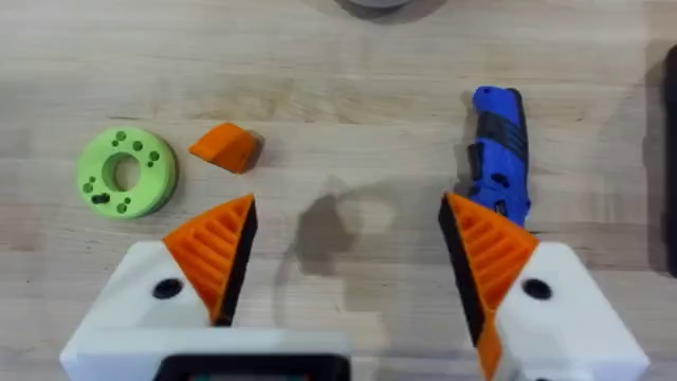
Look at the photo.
depth from camera for the blue screwdriver at pixel (x=499, y=153)
[A] 325.1cm
[B] 73.1cm
[C] 34.7cm
[D] 154.2cm
=> [C]
dist the blue screwdriver at pixel (x=499, y=153) to the lime-green holder at pixel (x=126, y=173)?
[A] 35.8cm
[B] 76.9cm
=> [A]
Distance of the lime-green holder at pixel (x=126, y=173) from the lens?
[A] 38.5cm
[B] 119.7cm
[C] 67.8cm
[D] 21.8cm
=> [A]
Give me the depth of the spot at (x=199, y=69).
[A] 39.6cm
[B] 82.4cm
[C] 27.4cm
[D] 57.1cm
=> [A]
Straight-line distance, the spot at (x=523, y=24) to the spot at (x=199, y=69)?
[A] 33.4cm
[B] 130.8cm
[C] 258.8cm
[D] 66.2cm
=> [A]
Distance of the spot at (x=108, y=163) from the lens?
[A] 21.6cm
[B] 37.2cm
[C] 12.5cm
=> [B]
